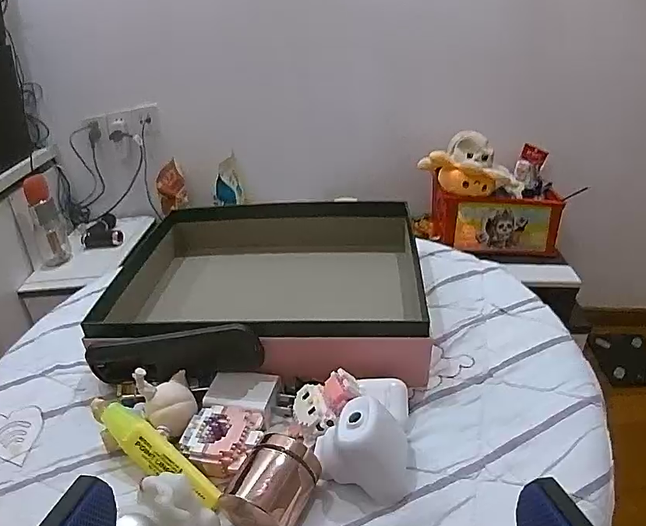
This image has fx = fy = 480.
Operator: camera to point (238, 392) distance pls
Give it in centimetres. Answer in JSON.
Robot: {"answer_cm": 33.5}
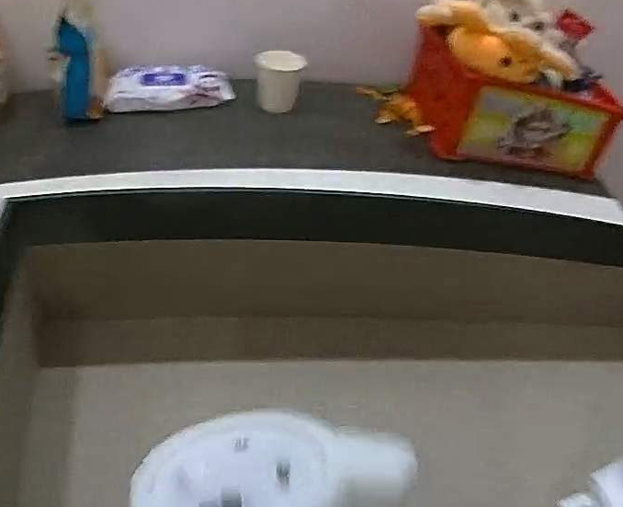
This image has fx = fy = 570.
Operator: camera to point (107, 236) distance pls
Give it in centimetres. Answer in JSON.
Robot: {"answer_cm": 15.9}
